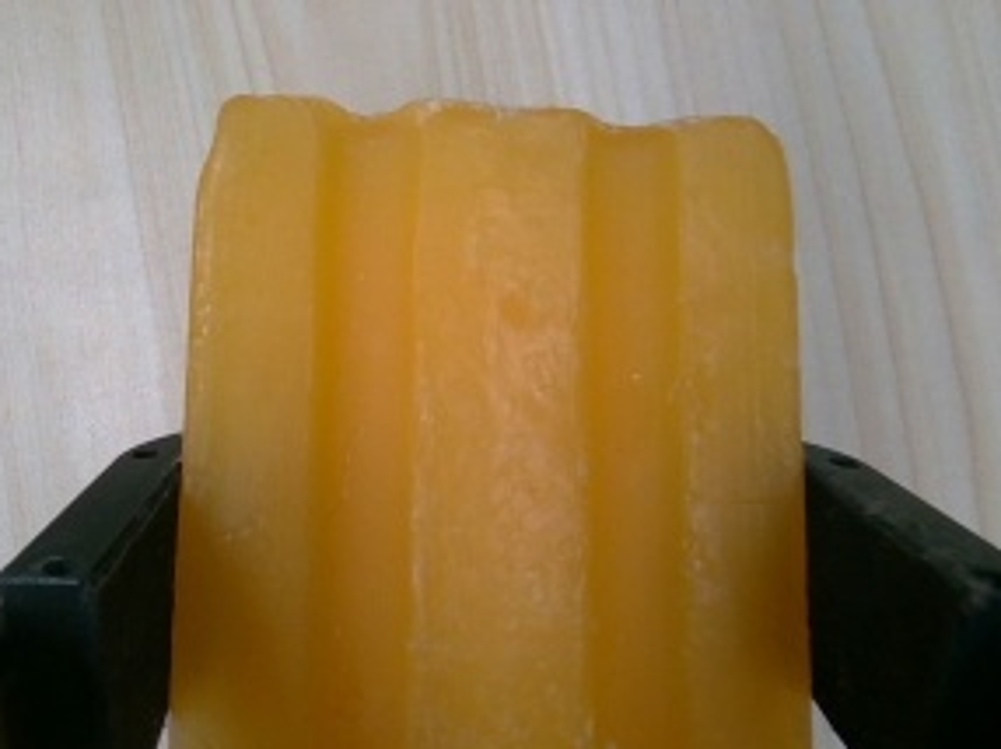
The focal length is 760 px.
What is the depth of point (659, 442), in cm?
7.8
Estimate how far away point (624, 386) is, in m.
0.079
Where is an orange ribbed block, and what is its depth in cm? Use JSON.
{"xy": [498, 474], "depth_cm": 7.8}
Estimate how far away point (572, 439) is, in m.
0.078
